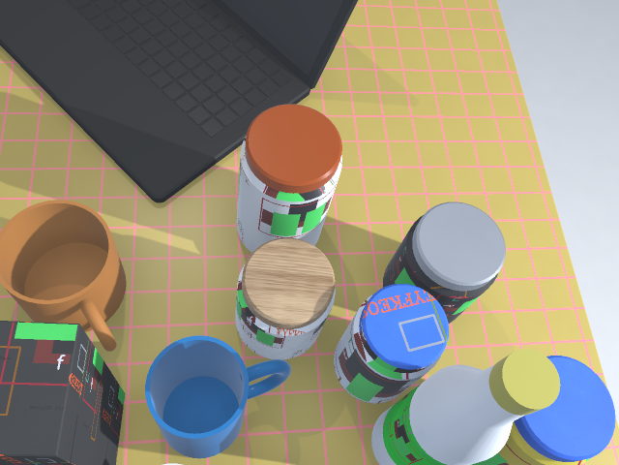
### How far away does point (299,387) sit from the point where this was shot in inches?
20.7 in.

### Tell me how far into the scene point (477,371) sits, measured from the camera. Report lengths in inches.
That's 14.6 in.

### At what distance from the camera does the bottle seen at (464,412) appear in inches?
Roughly 14.0 in from the viewpoint.

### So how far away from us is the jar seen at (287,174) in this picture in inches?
Somewhere near 17.7 in.

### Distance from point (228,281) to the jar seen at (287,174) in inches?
That's roughly 5.9 in.

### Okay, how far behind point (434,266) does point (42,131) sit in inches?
Roughly 5.0 in.

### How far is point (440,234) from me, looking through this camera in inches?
It's about 19.1 in away.

